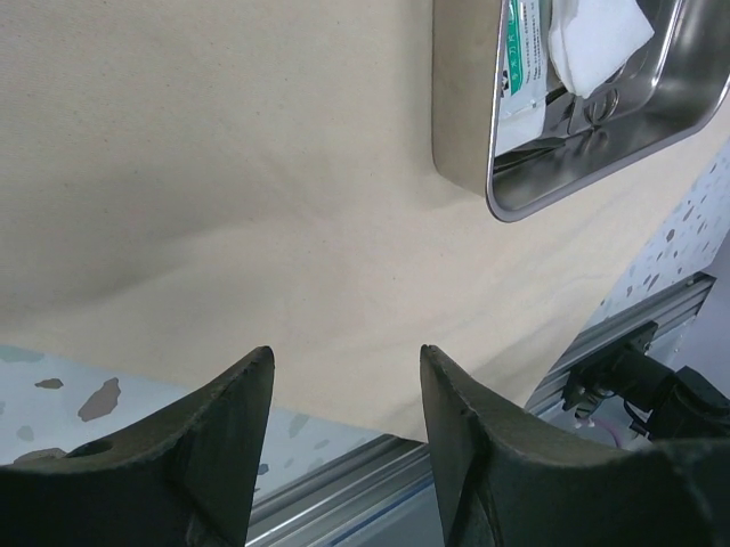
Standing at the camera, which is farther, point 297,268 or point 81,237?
point 297,268

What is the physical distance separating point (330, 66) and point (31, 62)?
0.099 m

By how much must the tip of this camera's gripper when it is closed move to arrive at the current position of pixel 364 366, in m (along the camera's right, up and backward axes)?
(0.003, -0.032, -0.135)

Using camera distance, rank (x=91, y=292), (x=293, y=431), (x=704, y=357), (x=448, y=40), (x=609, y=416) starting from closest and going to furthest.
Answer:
(x=91, y=292)
(x=448, y=40)
(x=293, y=431)
(x=609, y=416)
(x=704, y=357)

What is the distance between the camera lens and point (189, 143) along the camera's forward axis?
0.530ft

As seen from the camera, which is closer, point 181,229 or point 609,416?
point 181,229

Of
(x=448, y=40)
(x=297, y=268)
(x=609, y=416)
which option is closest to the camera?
(x=448, y=40)

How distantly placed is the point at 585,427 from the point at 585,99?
1.696ft

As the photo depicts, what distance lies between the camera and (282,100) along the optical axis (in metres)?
0.175

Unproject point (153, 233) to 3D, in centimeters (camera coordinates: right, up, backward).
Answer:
(-8.3, 1.7, -16.8)

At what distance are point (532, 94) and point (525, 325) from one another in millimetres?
217

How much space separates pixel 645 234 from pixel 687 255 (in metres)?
0.192

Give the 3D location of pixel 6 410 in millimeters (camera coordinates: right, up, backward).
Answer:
(-138, -50, -166)

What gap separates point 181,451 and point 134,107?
0.401ft

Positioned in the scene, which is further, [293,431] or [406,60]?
[293,431]

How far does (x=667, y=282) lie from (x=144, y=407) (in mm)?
636

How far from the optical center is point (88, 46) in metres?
0.132

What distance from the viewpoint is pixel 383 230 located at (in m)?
0.235

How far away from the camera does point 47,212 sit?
145 millimetres

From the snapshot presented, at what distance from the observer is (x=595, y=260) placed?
41.0 centimetres

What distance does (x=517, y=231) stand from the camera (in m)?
0.310

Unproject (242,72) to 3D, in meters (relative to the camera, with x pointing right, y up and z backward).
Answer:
(-0.047, 0.075, -0.161)

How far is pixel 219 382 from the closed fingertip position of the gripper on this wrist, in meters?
0.050

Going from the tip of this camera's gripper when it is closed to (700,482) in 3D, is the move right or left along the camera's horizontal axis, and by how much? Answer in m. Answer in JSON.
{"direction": "right", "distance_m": 0.032}

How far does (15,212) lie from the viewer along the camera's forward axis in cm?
14.0

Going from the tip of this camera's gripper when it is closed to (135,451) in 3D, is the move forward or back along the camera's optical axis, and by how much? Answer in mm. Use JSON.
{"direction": "back", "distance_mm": 81}

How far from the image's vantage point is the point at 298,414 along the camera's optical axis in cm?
26.6
